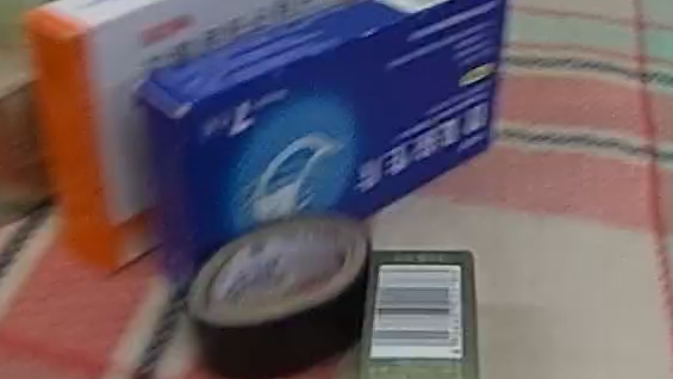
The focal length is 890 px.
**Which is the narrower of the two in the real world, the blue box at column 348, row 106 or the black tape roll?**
black tape roll

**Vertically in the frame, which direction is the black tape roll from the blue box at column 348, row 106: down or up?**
down

